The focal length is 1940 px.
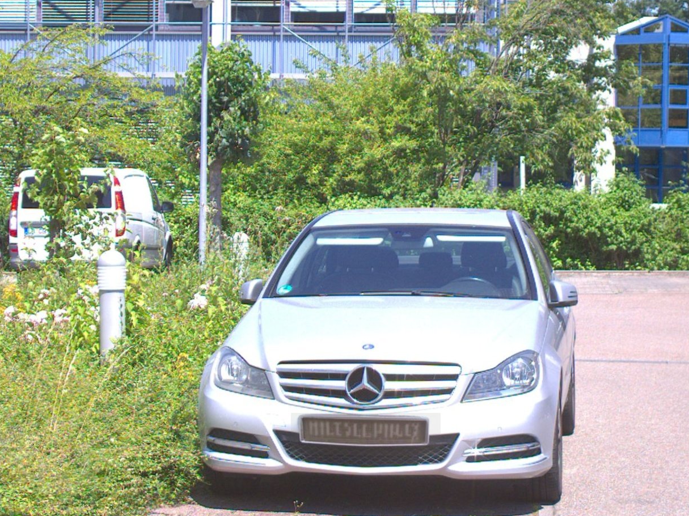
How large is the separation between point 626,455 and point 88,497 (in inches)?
178

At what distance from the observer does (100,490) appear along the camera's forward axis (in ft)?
27.1

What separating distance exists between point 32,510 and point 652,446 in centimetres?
549

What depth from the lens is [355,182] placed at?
1382 inches

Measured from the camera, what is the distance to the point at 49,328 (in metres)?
13.1

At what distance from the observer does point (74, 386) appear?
10233mm

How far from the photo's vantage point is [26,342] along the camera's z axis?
1157cm

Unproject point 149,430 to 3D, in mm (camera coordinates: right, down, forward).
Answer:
(-953, 836, 9483)

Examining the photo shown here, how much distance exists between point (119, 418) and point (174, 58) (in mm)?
28930

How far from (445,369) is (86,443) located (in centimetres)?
171

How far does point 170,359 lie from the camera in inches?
446

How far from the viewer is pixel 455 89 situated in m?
34.5

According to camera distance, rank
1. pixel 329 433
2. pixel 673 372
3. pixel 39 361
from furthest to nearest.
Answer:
pixel 673 372 > pixel 39 361 > pixel 329 433

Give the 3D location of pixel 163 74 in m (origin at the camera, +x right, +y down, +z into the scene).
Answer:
(-3.77, -3.78, 40.15)

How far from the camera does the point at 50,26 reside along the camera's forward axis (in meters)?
46.2

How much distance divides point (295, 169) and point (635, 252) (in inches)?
249

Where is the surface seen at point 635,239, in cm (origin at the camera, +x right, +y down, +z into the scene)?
(501, -32, 3364)

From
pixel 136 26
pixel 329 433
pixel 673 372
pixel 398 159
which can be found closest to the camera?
pixel 329 433

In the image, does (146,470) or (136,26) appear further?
(136,26)

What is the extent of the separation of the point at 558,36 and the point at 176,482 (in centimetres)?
2832

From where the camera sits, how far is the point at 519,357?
9.26 metres

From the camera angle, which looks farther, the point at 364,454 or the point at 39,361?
the point at 39,361

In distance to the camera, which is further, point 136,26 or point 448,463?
point 136,26
